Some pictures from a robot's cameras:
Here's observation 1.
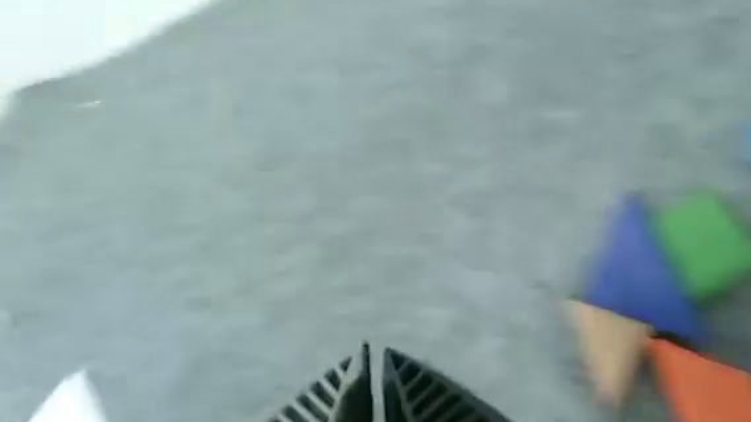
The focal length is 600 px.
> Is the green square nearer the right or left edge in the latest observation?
right
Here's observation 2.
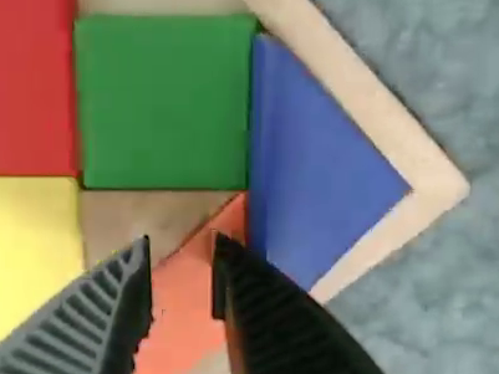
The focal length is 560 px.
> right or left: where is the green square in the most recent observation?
left
